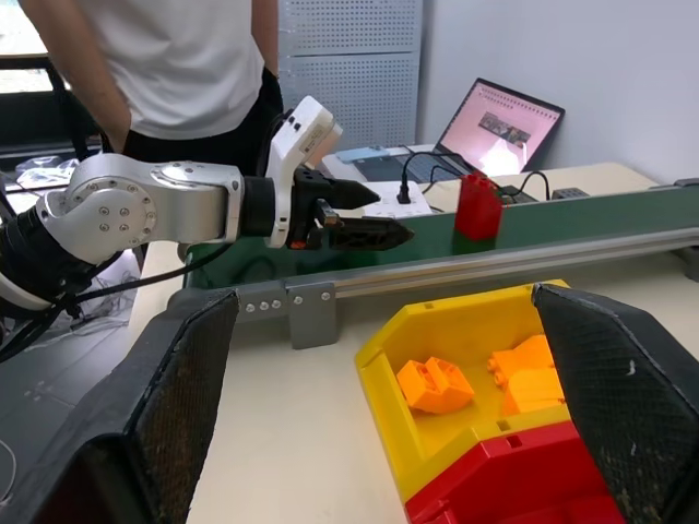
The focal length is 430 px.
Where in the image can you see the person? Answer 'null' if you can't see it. (x=187, y=66)
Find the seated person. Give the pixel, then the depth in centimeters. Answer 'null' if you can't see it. null
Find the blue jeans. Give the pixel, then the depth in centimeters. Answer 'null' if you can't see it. null
